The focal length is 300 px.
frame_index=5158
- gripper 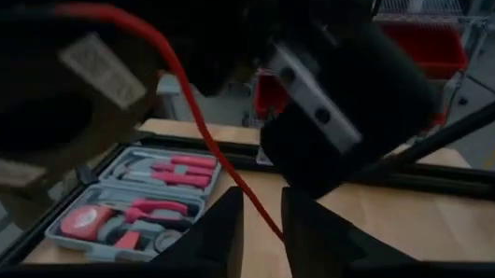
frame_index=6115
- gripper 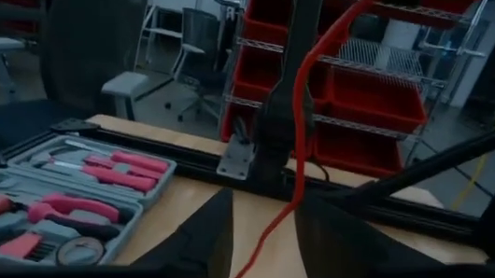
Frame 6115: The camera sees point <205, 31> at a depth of 305.8 centimetres.
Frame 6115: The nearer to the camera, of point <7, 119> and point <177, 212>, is point <177, 212>.
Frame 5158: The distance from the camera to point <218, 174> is 55.1 centimetres.
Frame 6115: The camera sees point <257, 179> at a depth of 48.6 centimetres.
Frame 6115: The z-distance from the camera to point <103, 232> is 31.2 centimetres.
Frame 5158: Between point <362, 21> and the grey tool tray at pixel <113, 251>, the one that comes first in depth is point <362, 21>.
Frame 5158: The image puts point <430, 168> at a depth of 59.3 centimetres.
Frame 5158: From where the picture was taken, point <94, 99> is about 7.6 centimetres away.
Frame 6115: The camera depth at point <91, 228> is 31.2 centimetres.
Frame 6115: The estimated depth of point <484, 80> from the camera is 480.8 centimetres.
